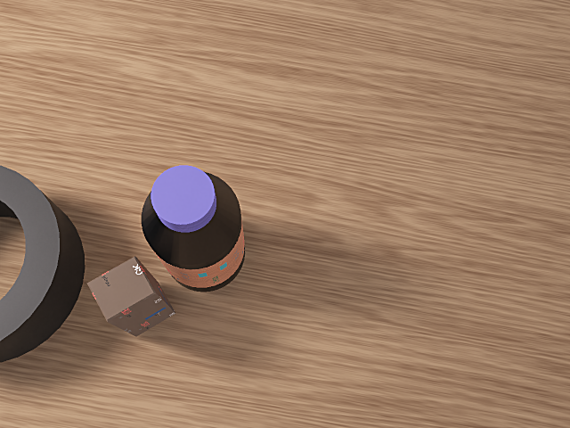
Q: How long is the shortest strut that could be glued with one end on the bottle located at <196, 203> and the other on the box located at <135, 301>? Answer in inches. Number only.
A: 0.4
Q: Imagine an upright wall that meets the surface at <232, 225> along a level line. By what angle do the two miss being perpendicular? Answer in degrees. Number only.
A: 59
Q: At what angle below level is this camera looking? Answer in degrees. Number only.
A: 72
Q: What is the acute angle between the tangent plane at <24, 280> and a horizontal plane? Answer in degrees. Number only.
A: 0
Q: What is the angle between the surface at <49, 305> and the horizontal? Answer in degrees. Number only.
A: 90
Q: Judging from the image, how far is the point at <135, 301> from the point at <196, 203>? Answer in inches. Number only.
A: 2.6
